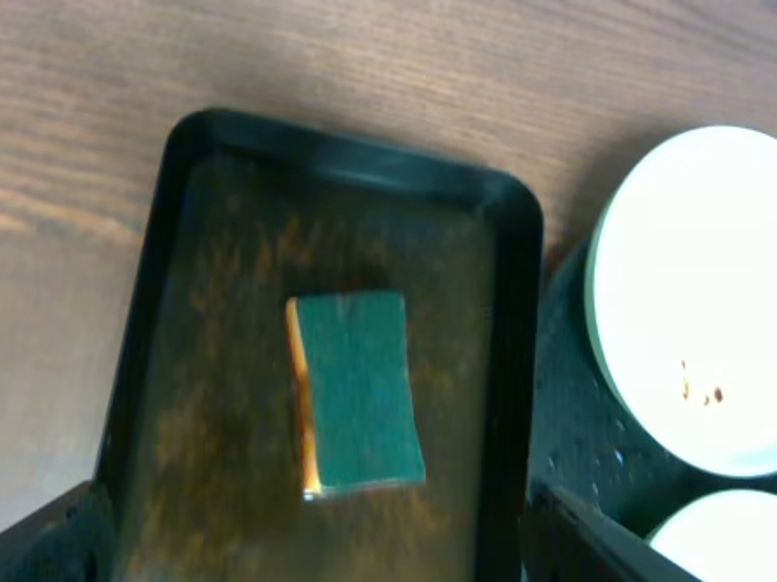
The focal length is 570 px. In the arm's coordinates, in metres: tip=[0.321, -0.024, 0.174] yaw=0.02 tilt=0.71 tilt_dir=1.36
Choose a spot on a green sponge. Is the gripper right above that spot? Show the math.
Green sponge: at (346, 327)
Where the gripper would land: (242, 470)
Error right in the image ≈ 0.042 m
Error up in the image ≈ 0.065 m
Image right, in the arm's axes = (cos(yaw), sin(yaw)) = (cos(0.02), sin(0.02)) = (1.000, 0.020)
Image up, in the arm's axes = (-sin(yaw), cos(yaw)) = (-0.020, 1.000)
Move = error right · image right + error up · image up = 0.042 · (1.000, 0.020) + 0.065 · (-0.020, 1.000) = (0.041, 0.066) m
Target = tip + move = (0.321, -0.024) + (0.041, 0.066) = (0.362, 0.042) m
Distance to move = √(0.041² + 0.066²) = 0.078 m
Lined up (within 0.02 m)? 0.078 ≥ 0.02, so no
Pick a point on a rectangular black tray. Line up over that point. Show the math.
Rectangular black tray: at (301, 211)
Where the gripper would land: (242, 470)
Error right in the image ≈ 0.025 m
Error up in the image ≈ 0.133 m
Image right, in the arm's axes = (cos(yaw), sin(yaw)) = (cos(0.02), sin(0.02)) = (1.000, 0.020)
Image up, in the arm's axes = (-sin(yaw), cos(yaw)) = (-0.020, 1.000)
Move = error right · image right + error up · image up = 0.025 · (1.000, 0.020) + 0.133 · (-0.020, 1.000) = (0.022, 0.134) m
Target = tip + move = (0.321, -0.024) + (0.022, 0.134) = (0.343, 0.110) m
Distance to move = √(0.022² + 0.134²) = 0.136 m
Lined up already (within 0.02 m)? 0.136 ≥ 0.02, so no
